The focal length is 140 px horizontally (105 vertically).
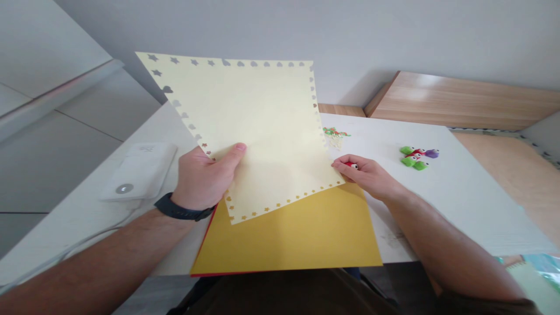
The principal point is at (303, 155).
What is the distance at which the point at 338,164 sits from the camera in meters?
0.266

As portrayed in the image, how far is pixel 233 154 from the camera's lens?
212mm

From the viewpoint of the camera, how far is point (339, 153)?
37.7cm

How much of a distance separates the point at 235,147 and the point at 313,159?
0.140 meters

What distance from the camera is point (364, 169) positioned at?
25.6 cm

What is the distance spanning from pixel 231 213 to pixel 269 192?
0.064m

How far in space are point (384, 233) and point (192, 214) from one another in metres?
0.333

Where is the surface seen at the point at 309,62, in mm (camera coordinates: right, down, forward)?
(9, -196, 217)

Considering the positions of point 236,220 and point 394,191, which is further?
point 394,191

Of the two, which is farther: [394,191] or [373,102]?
[373,102]

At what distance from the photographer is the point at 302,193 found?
24.5 centimetres

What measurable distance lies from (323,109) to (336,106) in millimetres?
114

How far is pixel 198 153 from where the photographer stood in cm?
19.2

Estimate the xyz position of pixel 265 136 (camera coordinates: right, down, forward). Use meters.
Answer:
(-0.066, -0.042, 0.236)

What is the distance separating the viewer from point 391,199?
23.1 cm

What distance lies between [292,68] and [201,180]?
0.250 meters

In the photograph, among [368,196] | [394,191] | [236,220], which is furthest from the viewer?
[368,196]

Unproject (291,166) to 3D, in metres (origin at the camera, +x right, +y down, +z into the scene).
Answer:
(-0.022, 0.027, 0.249)

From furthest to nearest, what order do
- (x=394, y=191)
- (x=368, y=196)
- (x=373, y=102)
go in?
1. (x=373, y=102)
2. (x=368, y=196)
3. (x=394, y=191)

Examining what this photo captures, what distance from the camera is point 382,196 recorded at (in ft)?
0.783

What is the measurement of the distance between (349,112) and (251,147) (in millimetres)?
927

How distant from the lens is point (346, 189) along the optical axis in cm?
30.9

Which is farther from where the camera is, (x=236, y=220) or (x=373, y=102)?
(x=373, y=102)
